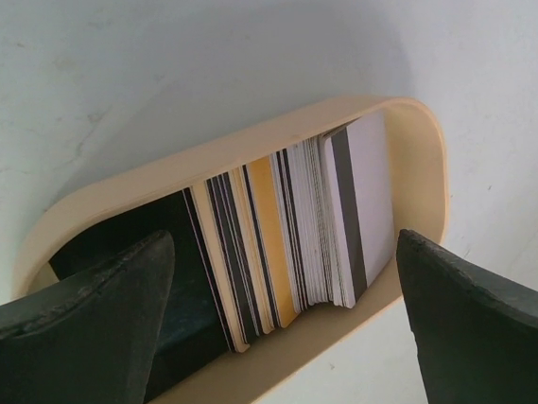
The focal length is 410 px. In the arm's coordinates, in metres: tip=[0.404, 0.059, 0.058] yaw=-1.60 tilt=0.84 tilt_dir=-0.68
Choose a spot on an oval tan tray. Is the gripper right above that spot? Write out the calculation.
Oval tan tray: pixel (234, 380)
Where the gripper would land: (253, 222)
Gap right in the picture ~ -0.014 m
Gap up in the picture ~ -0.066 m
Picture right, in the arm's axes = (cos(yaw), sin(yaw)) = (cos(-1.60), sin(-1.60)) = (-0.029, -1.000)
Picture up, in the arm's axes = (-sin(yaw), cos(yaw)) = (1.000, -0.029)
Move = gap right * picture right + gap up * picture up = -0.014 * (-0.029, -1.000) + (-0.066) * (1.000, -0.029) = (-0.066, 0.016) m
New position = tip + move = (0.404, 0.059) + (-0.066, 0.016) = (0.338, 0.075) m
Length of the move = sqrt((-0.066)**2 + 0.016**2) = 0.068 m
Lined up (within 0.02 m)? 0.068 >= 0.02, so no
